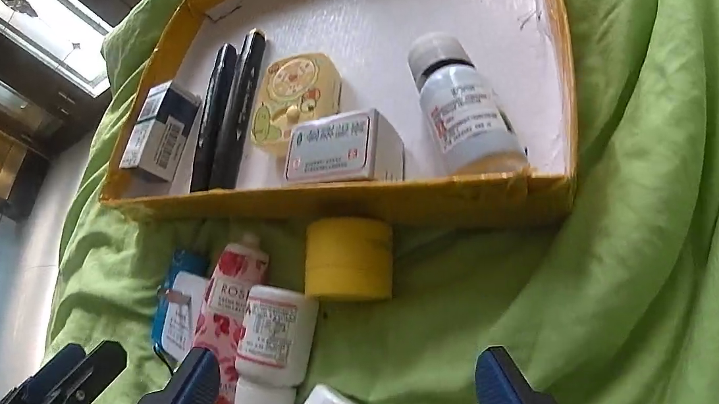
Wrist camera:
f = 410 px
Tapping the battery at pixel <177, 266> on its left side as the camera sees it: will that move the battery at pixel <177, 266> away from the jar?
no

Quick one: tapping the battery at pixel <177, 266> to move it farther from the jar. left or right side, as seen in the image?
right

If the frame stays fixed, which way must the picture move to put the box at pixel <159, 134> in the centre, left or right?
right

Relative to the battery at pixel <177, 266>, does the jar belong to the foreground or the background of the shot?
the foreground

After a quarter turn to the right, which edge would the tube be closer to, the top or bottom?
top

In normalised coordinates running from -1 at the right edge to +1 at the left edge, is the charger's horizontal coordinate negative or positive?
positive

